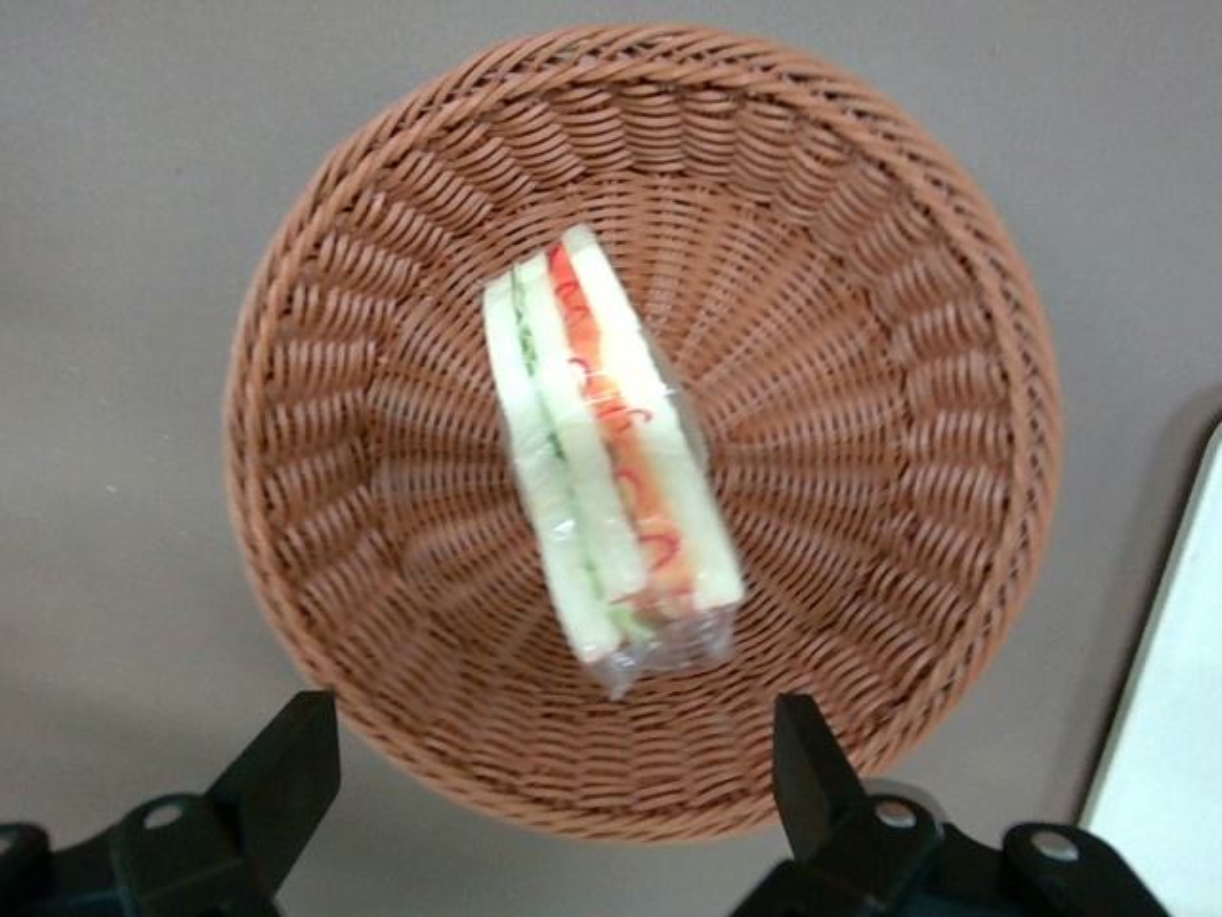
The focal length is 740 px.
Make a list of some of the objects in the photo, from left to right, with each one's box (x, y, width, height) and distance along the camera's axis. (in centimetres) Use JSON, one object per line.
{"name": "brown wicker basket", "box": [227, 27, 833, 814], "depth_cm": 28.5}
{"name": "wrapped sandwich", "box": [483, 227, 262, 468], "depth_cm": 19.1}
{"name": "white tray", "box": [1083, 428, 139, 489], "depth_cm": 33.6}

